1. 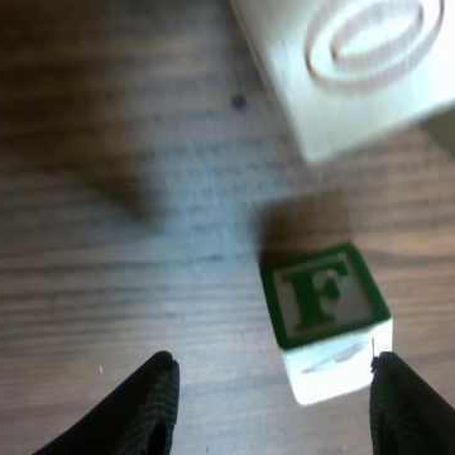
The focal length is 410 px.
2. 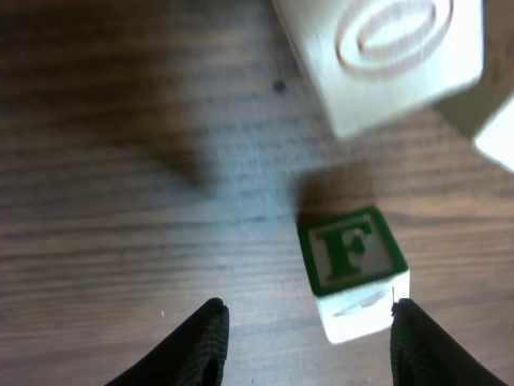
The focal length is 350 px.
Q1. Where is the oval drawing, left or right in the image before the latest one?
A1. right

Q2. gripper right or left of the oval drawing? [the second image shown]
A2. left

